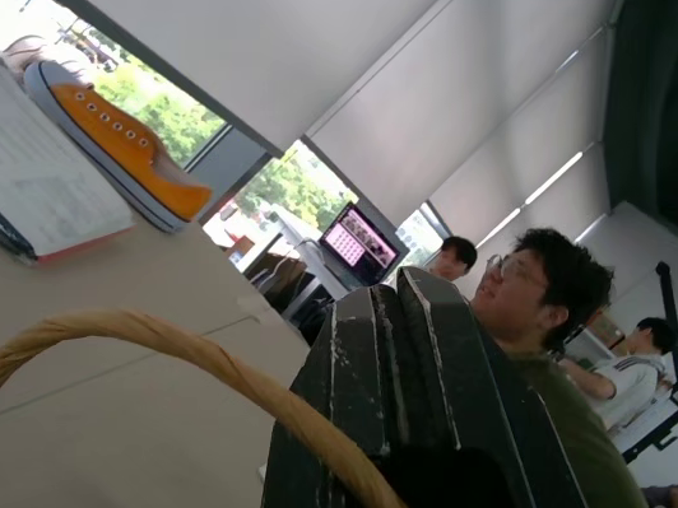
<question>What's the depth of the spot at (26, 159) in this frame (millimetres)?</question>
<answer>451 millimetres</answer>
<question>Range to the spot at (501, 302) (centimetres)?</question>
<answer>95.2 centimetres</answer>
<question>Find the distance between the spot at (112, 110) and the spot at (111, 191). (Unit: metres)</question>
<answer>0.173 metres</answer>
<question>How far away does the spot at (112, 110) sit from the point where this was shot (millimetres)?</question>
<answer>639 millimetres</answer>
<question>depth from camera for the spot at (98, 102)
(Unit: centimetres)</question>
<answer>62.9 centimetres</answer>
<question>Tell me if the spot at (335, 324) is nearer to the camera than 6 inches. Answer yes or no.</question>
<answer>yes</answer>
